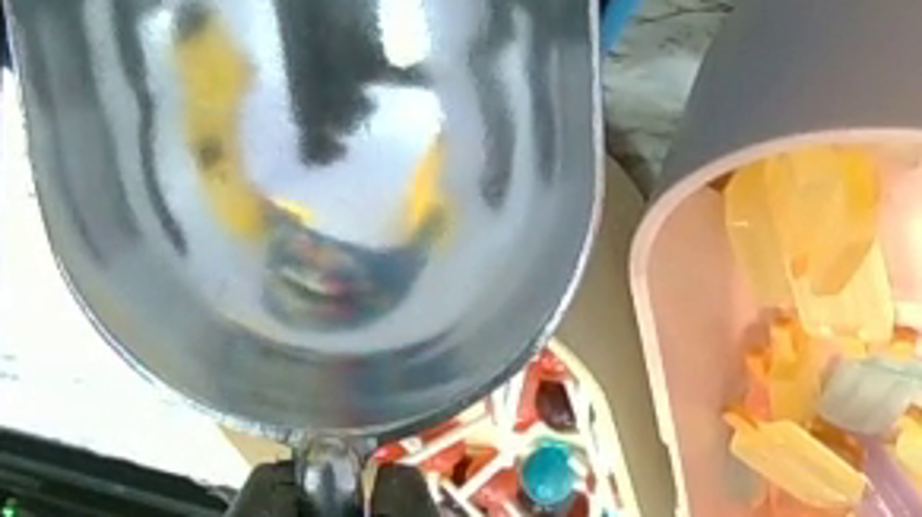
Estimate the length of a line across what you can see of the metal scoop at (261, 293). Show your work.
Real size ≈ 5.0 cm
Edges: (83, 301), (574, 280)
Apparent size = sqrt((574 - 83)^2 + (301 - 280)^2) = 491 px
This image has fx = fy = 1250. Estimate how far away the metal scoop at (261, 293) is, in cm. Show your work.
Distance from the camera = focal length * real size / apparent size = 1250 * 5.0 / 491 = 12.7 cm
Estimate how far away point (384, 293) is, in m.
0.123
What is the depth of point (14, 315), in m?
0.398
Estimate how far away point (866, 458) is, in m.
0.248
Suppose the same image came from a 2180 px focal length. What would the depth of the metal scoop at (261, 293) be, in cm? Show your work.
Distance from the camera = focal length * real size / apparent size = 2180 * 5.0 / 491 = 22.2 cm
